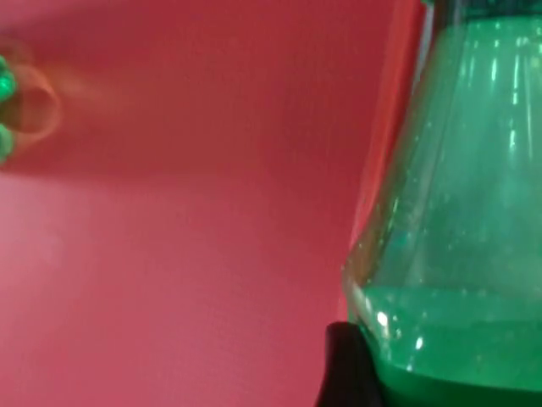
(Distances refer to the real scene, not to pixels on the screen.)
Euclidean distance point <371, 15> to point <188, 382> ... 14.1 centimetres.
Euclidean distance point <37, 189> to point <103, 215> ... 3.6 centimetres.
Euclidean distance point <237, 278> to point <97, 120> ... 8.3 centimetres.
